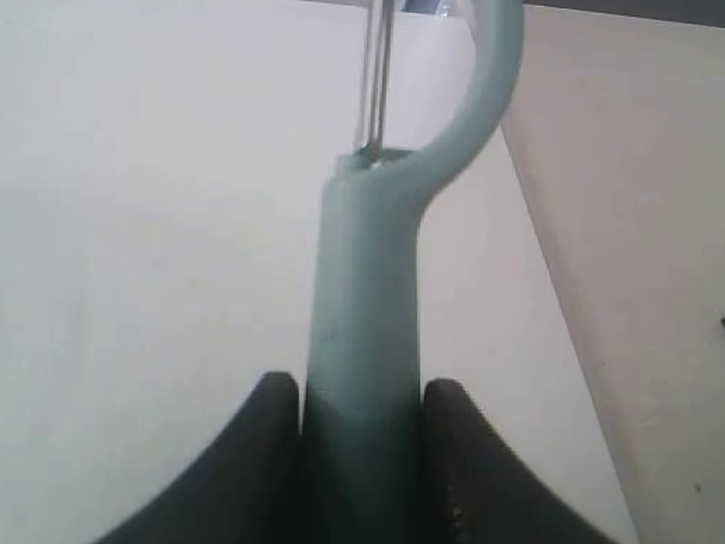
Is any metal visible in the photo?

Yes, shiny metal is visible.

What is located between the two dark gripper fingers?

The pale teal handle of a tool is between the two dark gripper fingers.

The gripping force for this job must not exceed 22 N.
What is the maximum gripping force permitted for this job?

22 N

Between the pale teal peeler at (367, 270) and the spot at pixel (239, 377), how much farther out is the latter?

13.4 inches

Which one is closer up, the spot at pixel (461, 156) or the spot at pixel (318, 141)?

The spot at pixel (461, 156)

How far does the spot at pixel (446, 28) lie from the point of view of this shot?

28.1 inches

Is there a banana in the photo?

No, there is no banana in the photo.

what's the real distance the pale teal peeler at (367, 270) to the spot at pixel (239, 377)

14.1 inches

